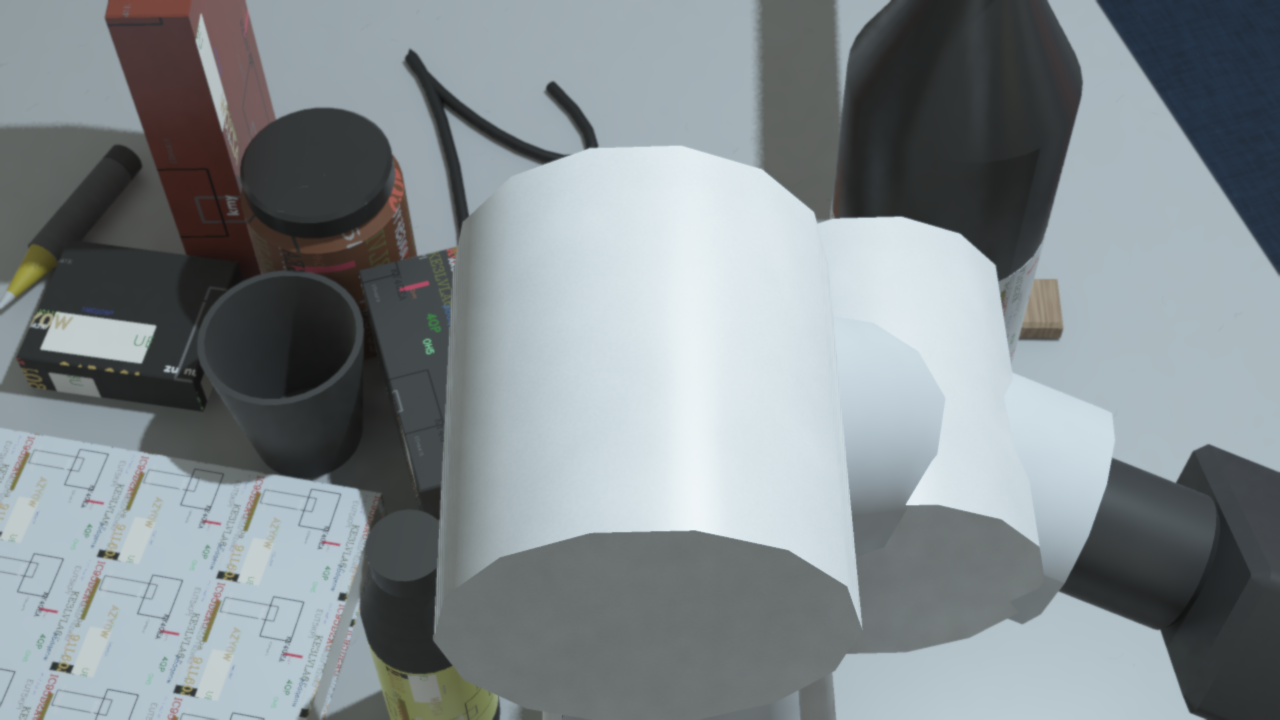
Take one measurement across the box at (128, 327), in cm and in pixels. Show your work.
Actual size: about 7.7 cm
Opposite edges: (118, 399), (139, 249)
Size in pixels = sqrt((139 - 118)^2 + (399 - 249)^2) = 151 px
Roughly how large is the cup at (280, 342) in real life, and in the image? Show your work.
Actual size: about 9.5 cm
Opposite edges: (280, 271), (280, 473)
Size in pixels = 473 - 271 = 202 px
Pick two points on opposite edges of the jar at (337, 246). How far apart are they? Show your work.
Actual size: about 12.5 cm
Opposite edges: (299, 110), (369, 357)
Size in pixels = sqrt((369 - 299)^2 + (357 - 110)^2) = 257 px
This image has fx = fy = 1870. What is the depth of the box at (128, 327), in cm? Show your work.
Distance from the camera = focal length * actual size / size in pixels = 1870 * 7.7 / 151 = 95.4 cm
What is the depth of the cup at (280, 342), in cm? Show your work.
Distance from the camera = focal length * actual size / size in pixels = 1870 * 9.5 / 202 = 87.9 cm
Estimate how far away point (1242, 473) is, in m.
0.655
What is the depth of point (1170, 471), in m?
0.871
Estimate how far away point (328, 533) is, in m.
0.829
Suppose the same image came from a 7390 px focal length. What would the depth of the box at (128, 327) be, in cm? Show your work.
Distance from the camera = focal length * actual size / size in pixels = 7390 * 7.7 / 151 = 376.8 cm
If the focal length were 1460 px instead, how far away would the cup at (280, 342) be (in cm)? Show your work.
Distance from the camera = focal length * actual size / size in pixels = 1460 * 9.5 / 202 = 68.7 cm
